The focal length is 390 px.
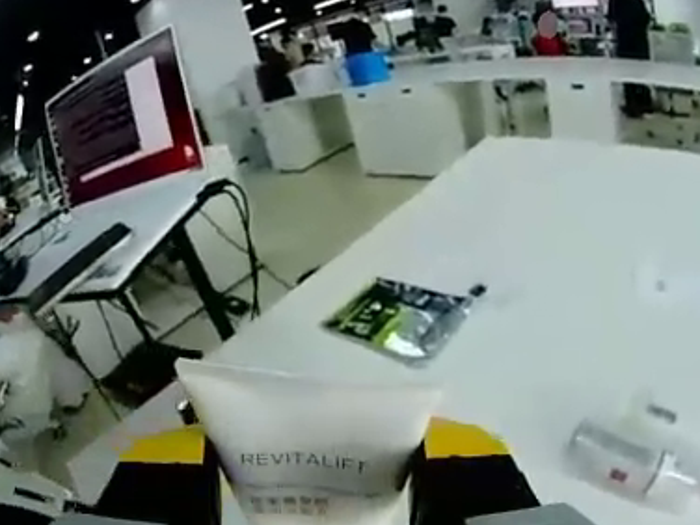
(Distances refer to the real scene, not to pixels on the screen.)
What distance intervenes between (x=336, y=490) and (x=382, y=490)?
0.50 inches

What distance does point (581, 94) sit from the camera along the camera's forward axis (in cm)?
176.2

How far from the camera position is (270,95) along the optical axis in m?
3.53

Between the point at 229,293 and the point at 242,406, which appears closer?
the point at 242,406

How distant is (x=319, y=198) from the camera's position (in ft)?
9.94

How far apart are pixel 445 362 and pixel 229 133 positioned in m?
4.49

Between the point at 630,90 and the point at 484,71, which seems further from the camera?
the point at 630,90

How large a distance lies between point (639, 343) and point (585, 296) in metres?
0.10

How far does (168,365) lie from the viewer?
1.55m

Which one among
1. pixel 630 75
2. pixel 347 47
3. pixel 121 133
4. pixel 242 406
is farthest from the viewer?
pixel 347 47

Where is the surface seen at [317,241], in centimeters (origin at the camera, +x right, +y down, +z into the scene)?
(-19.9, -13.2, 241.5)

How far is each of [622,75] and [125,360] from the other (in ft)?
10.11

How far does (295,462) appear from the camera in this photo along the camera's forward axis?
90 mm

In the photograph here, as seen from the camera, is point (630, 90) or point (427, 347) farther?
point (630, 90)

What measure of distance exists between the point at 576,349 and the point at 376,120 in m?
2.76

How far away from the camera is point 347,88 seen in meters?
2.88

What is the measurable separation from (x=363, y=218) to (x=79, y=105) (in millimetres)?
2077

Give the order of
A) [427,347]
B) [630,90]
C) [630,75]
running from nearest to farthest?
[427,347] < [630,75] < [630,90]

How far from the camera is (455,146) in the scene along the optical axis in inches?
108.75

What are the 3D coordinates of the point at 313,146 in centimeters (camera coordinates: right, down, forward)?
(-34.9, -115.4, 377.8)

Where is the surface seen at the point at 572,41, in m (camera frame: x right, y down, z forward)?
(2.720, -2.575, 3.607)

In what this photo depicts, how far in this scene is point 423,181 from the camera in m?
2.87

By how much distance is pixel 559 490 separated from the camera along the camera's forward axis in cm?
23.9
